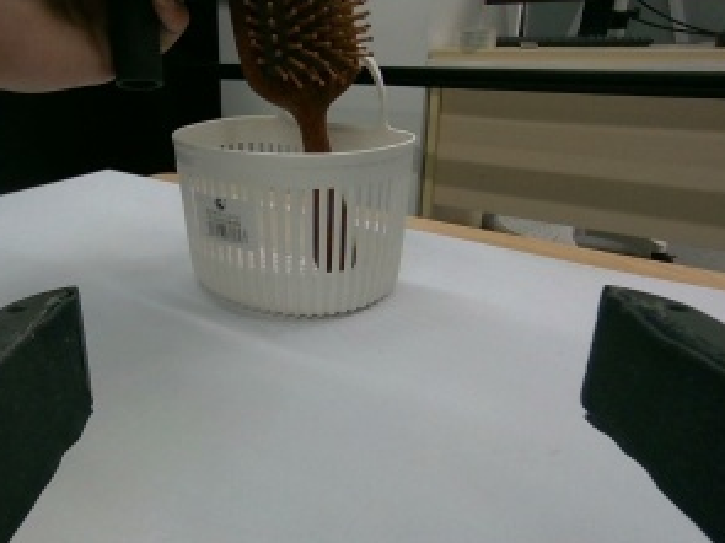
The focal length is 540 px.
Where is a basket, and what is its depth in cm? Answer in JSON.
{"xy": [296, 214], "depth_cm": 29.7}
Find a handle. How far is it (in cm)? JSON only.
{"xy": [131, 30], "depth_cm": 25.8}
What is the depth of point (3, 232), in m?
0.487
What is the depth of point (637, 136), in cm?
120.2
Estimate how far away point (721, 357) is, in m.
0.068
